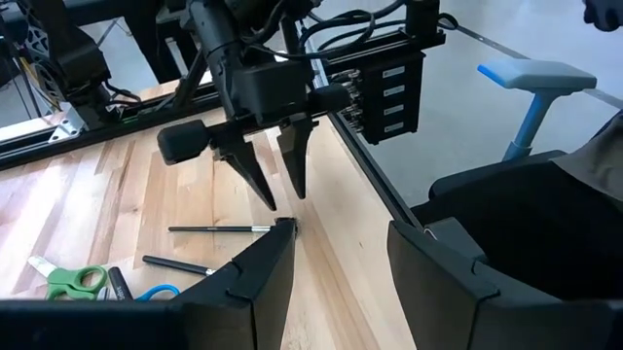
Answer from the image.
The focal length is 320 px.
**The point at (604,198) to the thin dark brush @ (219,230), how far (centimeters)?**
53.8 centimeters

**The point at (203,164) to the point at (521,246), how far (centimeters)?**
48.6 centimeters

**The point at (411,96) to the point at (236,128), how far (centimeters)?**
46.5 centimeters

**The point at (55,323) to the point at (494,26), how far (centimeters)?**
313.5 centimeters

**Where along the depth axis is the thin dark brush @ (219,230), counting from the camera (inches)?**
13.7 inches

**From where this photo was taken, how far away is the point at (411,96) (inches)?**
25.3 inches

